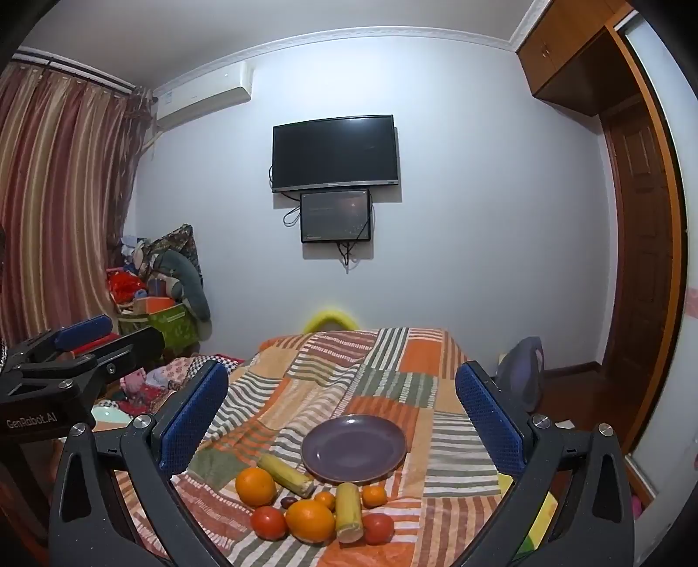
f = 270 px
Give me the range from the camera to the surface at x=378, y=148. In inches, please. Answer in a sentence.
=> The camera is separated from the surface at x=378, y=148 by 52.8 in.
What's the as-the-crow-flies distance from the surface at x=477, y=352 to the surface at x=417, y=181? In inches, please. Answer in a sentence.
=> The distance of the surface at x=477, y=352 from the surface at x=417, y=181 is about 43.4 in.
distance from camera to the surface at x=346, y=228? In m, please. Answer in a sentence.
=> Measured from the camera, the surface at x=346, y=228 is 1.437 m away.
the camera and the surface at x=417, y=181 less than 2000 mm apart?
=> Yes.
